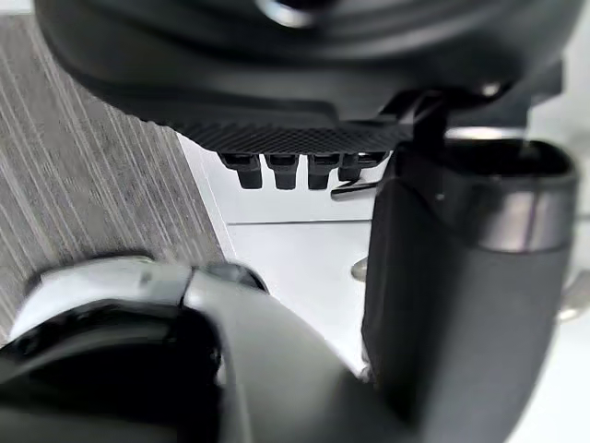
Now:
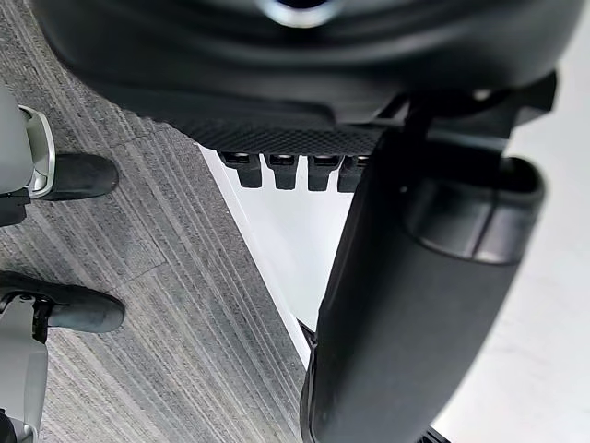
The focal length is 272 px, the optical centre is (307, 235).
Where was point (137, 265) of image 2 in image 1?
hidden
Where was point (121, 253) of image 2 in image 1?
hidden
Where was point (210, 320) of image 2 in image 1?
hidden
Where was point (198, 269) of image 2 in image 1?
hidden
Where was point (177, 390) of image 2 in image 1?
out of view
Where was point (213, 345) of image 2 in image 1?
hidden
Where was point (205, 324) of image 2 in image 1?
hidden
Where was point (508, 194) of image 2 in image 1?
on the gripper
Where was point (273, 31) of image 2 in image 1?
on the gripper
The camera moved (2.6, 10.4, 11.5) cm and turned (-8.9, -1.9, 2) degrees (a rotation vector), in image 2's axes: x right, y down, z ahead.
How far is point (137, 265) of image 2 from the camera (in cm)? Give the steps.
In image 1: hidden, so can't triangulate
Depth by eye ~ 50.6 cm
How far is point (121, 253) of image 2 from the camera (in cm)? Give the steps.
In image 1: hidden, so can't triangulate
Depth by eye ~ 49.0 cm
